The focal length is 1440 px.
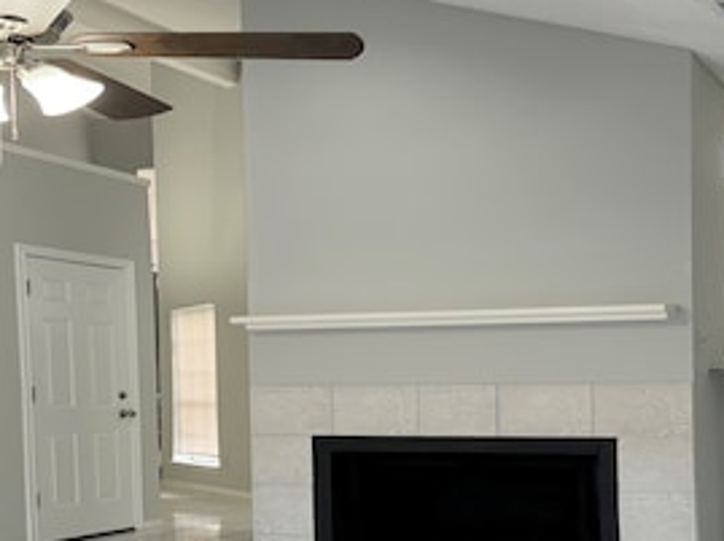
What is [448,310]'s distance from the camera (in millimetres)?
7080

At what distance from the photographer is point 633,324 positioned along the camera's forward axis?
6.75m

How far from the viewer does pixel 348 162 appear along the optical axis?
7.37 m

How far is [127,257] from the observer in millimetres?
9542

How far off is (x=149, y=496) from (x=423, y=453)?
10.2ft

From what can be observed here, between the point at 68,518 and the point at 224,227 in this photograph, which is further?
the point at 224,227

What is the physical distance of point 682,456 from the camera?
6.66 m

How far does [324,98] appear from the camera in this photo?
7436 mm

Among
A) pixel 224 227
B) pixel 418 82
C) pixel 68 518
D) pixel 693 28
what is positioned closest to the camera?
pixel 693 28

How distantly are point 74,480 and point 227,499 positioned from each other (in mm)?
3313

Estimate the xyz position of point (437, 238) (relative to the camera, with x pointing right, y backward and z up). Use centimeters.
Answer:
(37, -719, 15)

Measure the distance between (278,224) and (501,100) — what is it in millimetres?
1307

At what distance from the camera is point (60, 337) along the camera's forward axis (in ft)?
28.9

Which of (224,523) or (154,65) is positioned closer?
(224,523)

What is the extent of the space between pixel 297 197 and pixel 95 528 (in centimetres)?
286

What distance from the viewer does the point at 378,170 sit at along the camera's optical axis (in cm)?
731

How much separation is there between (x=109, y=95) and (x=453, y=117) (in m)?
2.90

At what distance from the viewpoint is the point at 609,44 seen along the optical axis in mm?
6905

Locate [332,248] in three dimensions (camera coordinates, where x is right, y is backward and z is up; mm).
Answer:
(-154, -7380, 106)

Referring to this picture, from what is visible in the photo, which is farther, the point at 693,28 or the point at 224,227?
the point at 224,227

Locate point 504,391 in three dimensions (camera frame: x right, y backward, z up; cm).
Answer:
(69, -697, -59)

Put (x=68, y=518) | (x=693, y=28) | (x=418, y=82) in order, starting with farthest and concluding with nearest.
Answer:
(x=68, y=518), (x=418, y=82), (x=693, y=28)

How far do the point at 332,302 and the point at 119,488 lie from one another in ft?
8.96
